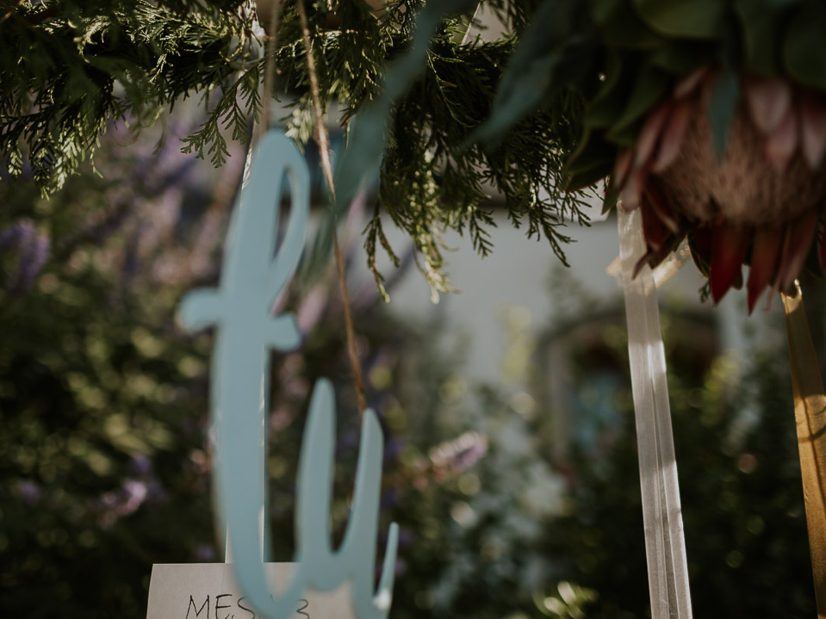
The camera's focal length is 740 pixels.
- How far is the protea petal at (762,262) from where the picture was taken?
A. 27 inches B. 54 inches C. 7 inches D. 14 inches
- D. 14 inches
